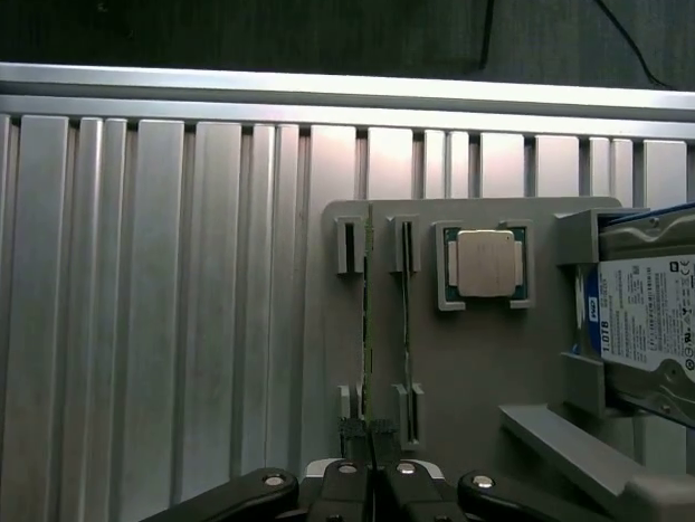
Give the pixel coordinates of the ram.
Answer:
(368,319)

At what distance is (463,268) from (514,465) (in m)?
0.137

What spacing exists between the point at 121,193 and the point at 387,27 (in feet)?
3.594

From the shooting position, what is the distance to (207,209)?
0.989ft

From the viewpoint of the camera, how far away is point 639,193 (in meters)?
0.316

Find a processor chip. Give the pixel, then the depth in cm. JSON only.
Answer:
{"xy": [486, 263], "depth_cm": 28.6}

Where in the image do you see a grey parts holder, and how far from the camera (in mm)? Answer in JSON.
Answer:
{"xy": [469, 375], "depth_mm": 294}

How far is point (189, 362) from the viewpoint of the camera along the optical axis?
296 millimetres

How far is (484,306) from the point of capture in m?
0.297

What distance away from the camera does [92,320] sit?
0.296m

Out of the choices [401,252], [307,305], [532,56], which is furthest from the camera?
[532,56]

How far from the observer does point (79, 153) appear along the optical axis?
11.87 inches

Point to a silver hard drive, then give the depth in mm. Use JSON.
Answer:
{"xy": [648, 319], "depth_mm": 226}

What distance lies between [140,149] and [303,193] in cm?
11.7

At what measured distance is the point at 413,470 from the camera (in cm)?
10.7

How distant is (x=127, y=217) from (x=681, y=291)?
0.326m

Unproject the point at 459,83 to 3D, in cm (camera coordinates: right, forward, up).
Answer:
(8.0, 31.5, 12.7)

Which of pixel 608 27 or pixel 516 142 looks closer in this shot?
pixel 516 142

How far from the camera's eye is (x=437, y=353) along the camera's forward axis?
0.965 ft

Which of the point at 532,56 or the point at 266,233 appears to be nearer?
the point at 266,233

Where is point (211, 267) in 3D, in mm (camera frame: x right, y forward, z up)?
(-92, 299, -5)
